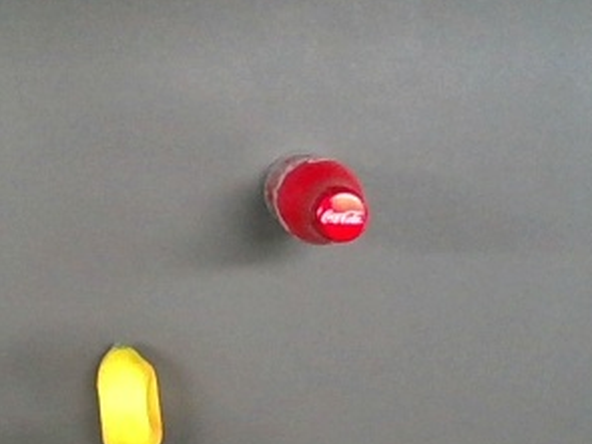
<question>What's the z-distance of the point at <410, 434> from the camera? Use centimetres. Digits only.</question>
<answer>62.5</answer>
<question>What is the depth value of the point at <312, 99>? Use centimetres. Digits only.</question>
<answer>57.5</answer>
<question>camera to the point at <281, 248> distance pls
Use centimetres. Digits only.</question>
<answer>59.5</answer>
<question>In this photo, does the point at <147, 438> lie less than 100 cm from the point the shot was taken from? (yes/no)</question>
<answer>yes</answer>
